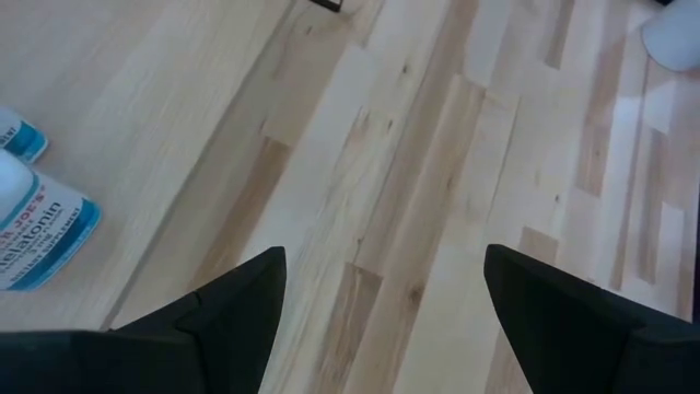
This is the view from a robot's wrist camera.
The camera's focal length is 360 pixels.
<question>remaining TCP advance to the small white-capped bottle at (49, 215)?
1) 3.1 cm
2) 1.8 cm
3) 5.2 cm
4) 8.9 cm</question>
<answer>1) 3.1 cm</answer>
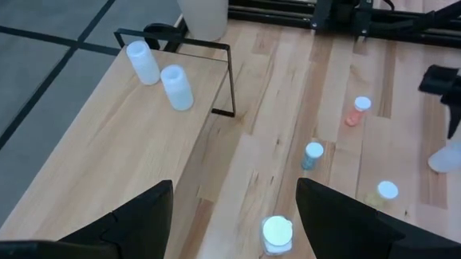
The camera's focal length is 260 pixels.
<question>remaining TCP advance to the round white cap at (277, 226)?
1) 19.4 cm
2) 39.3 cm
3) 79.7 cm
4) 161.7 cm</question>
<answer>1) 19.4 cm</answer>
